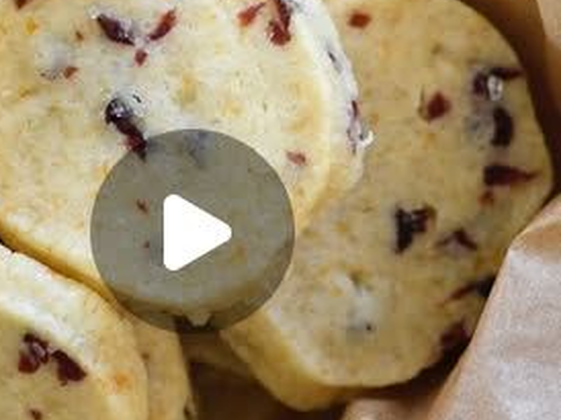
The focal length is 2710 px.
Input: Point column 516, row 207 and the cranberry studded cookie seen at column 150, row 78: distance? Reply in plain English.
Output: The direct distance between point column 516, row 207 and the cranberry studded cookie seen at column 150, row 78 works out to 5.3 centimeters.
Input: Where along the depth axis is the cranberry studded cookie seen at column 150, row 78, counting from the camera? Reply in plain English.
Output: From the viewpoint of this photo, the cranberry studded cookie seen at column 150, row 78 is 33.9 centimeters away.
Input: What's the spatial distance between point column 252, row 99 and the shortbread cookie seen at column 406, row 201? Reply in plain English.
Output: Taking depth into account, point column 252, row 99 and the shortbread cookie seen at column 406, row 201 are 3.1 centimeters apart.
